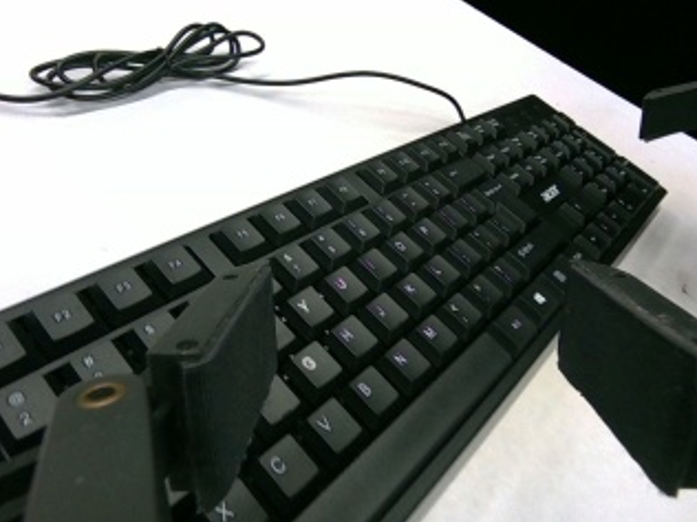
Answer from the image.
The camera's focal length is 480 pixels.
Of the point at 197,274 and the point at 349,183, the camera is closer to the point at 197,274.
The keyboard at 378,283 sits 196 millimeters from the camera.
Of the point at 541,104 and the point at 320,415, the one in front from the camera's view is the point at 320,415.
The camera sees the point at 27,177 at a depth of 214 millimeters.
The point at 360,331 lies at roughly 177 millimeters from the camera.
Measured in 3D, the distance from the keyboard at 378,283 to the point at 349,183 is 58 millimeters.
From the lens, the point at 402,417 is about 161 millimeters away.
